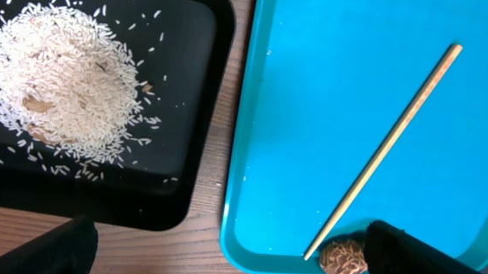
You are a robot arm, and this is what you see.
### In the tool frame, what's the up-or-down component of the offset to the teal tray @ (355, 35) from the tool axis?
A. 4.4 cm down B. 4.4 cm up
B

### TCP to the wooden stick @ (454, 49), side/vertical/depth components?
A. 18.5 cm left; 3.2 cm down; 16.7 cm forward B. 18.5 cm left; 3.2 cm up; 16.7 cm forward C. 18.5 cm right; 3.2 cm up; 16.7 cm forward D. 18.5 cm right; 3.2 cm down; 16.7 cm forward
C

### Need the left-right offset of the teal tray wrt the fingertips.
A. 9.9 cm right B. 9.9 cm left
A

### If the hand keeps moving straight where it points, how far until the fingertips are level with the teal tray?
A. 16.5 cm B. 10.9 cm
A

